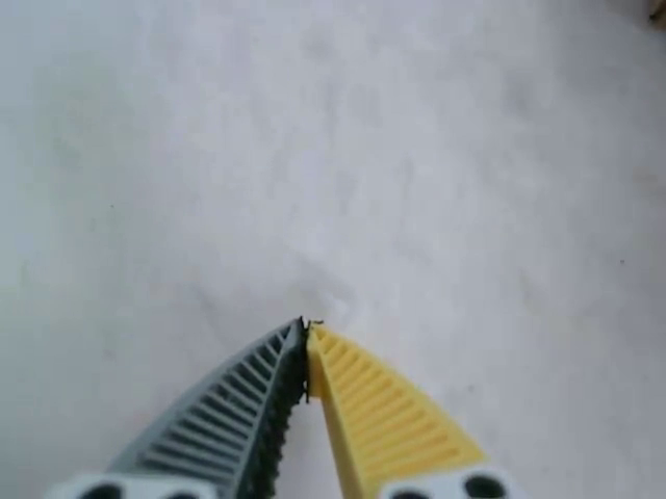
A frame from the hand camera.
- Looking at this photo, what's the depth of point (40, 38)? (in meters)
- 0.169 m
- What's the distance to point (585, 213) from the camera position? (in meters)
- 0.147 m
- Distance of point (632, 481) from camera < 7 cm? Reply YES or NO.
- NO
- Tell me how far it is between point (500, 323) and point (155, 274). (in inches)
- 4.4 in
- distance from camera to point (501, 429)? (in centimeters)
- 14.0 cm
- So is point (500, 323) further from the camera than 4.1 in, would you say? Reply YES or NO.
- YES
